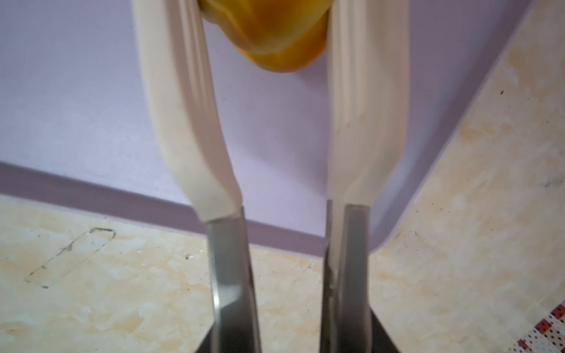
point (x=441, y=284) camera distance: 23 centimeters.
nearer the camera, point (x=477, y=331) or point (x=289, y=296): Point (x=289, y=296).
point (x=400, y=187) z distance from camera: 16 centimeters.
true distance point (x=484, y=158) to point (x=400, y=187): 8 centimeters.
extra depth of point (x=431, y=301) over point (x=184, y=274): 7 centimeters.
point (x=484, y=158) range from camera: 17 centimeters.
